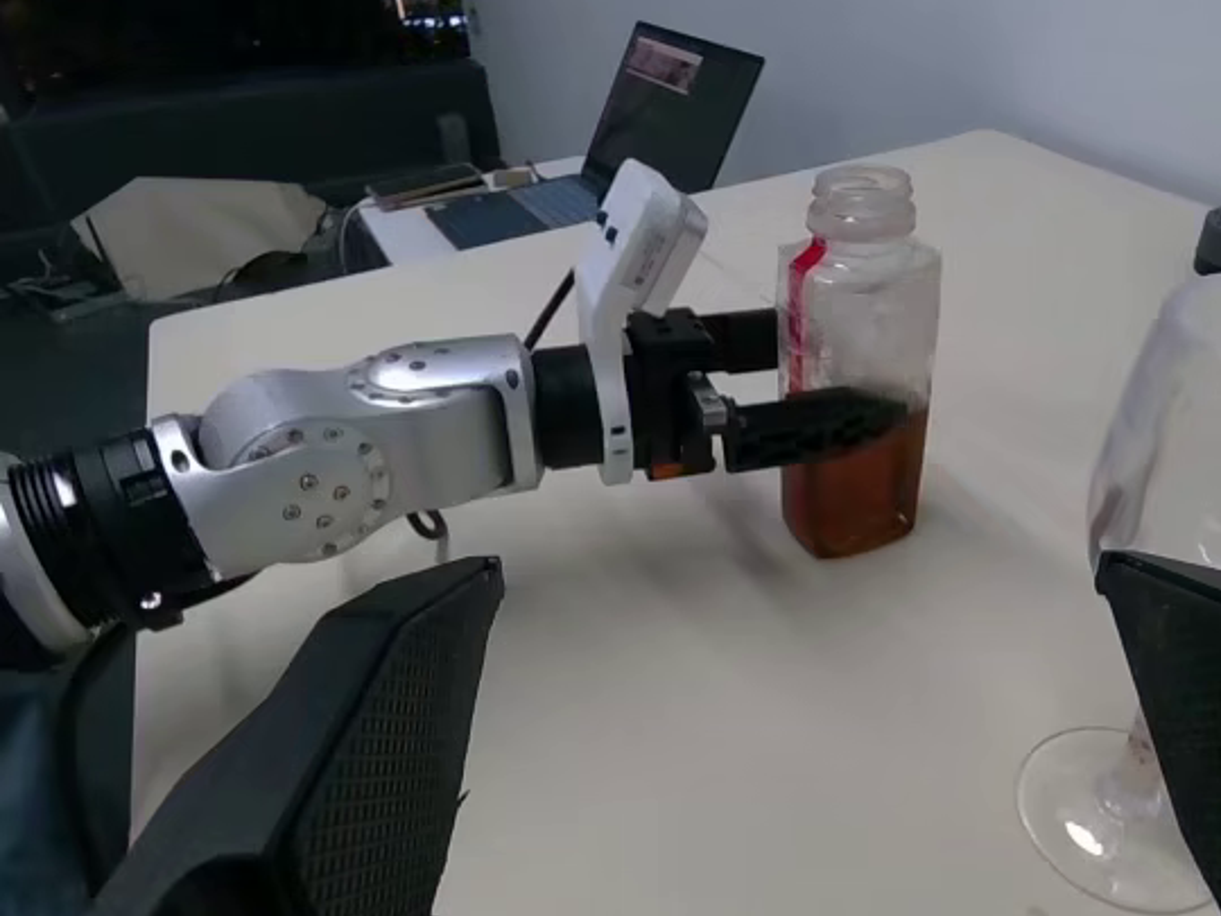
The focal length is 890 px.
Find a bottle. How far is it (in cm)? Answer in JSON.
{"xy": [862, 283], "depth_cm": 31.0}
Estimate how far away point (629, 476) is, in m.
0.332
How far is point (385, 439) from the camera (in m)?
0.296
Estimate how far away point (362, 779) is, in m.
0.066
